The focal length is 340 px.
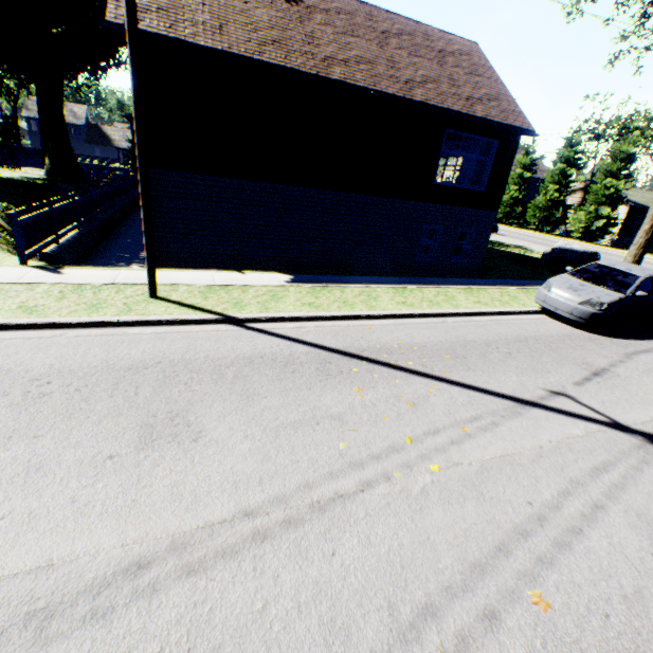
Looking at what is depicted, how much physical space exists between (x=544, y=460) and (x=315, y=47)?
46.4ft

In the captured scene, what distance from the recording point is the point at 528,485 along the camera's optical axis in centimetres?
387

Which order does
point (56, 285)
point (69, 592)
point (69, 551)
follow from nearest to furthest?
1. point (69, 592)
2. point (69, 551)
3. point (56, 285)

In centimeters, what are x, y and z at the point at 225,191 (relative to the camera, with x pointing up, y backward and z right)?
(472, -1175, -349)

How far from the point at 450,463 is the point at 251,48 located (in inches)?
502

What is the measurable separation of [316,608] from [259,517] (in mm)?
878

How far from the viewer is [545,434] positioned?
4.78 meters

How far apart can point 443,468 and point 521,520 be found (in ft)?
2.80

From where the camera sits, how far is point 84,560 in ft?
8.62

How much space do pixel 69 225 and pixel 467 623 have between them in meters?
14.5

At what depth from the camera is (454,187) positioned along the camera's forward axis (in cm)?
1487

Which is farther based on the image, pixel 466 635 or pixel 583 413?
pixel 583 413

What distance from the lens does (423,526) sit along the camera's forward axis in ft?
10.6

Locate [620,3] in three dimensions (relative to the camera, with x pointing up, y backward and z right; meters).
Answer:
(17.93, -18.57, 16.33)

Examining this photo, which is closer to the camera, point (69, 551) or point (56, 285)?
point (69, 551)

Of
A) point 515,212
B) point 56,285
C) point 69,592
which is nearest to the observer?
point 69,592

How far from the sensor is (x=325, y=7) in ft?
44.5

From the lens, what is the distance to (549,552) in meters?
3.14

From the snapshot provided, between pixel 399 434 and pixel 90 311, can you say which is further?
pixel 90 311

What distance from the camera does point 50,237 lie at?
9.94 m

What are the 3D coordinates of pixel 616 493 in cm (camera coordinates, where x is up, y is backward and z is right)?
(-193, -391, 335)

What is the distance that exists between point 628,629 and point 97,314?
7901 millimetres

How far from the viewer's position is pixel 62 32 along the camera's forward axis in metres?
25.1
